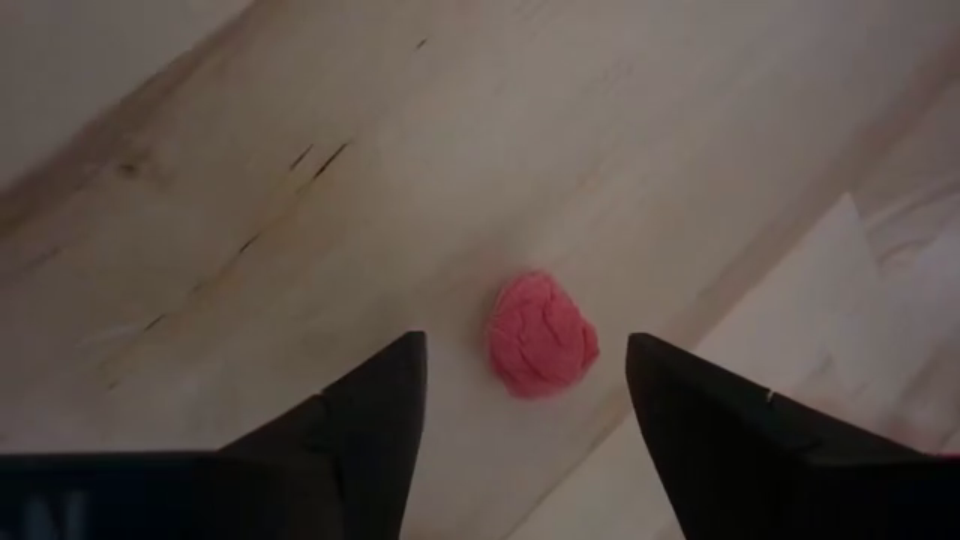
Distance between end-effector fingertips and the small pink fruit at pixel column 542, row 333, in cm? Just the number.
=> 1.4
